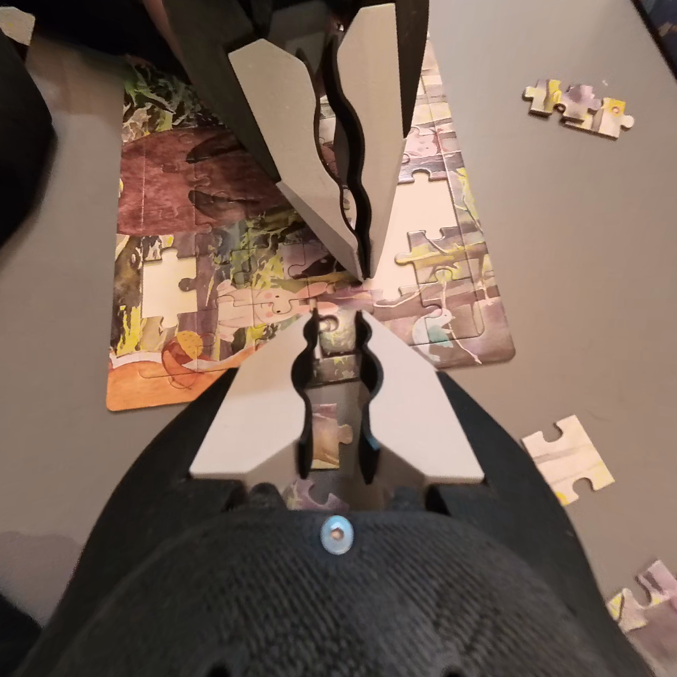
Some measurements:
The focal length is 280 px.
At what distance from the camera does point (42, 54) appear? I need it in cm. ~20.4 cm
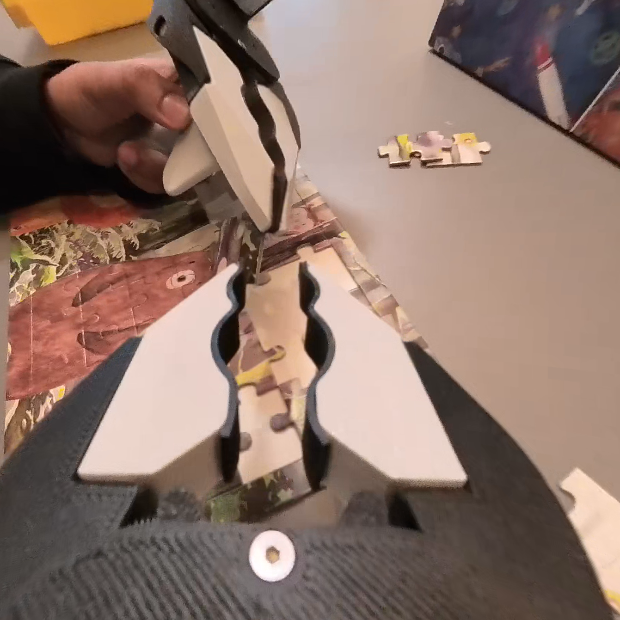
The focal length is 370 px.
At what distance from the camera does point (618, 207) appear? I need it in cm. ~22.7 cm
